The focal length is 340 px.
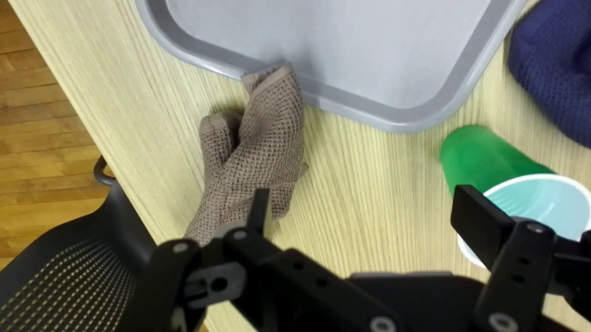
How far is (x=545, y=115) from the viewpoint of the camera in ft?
1.07

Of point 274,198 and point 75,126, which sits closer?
point 274,198

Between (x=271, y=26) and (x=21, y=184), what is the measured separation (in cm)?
154.7

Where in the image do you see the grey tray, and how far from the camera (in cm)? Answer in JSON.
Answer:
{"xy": [392, 122], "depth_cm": 32.2}

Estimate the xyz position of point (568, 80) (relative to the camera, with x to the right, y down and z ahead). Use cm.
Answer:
(22.2, -6.7, 27.7)

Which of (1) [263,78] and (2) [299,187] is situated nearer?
(1) [263,78]

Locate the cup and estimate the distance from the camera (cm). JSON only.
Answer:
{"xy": [482, 155], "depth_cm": 28.2}

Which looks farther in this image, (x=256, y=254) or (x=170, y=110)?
(x=170, y=110)

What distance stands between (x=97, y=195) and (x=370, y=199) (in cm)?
133.5

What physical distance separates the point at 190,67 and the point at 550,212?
1.123 feet

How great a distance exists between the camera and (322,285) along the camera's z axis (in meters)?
0.09

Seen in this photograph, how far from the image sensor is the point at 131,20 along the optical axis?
31.0 cm

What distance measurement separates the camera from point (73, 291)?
0.64 meters

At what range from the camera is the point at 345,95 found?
0.32 m

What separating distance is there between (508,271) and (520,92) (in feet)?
0.96

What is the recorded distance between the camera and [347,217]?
1.331 feet

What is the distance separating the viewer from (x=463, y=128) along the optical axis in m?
0.34

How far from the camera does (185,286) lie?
0.313ft

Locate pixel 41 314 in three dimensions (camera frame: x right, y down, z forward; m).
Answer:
(-0.440, 0.260, 0.577)

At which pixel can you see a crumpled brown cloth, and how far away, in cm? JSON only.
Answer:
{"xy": [259, 152], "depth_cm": 28.2}
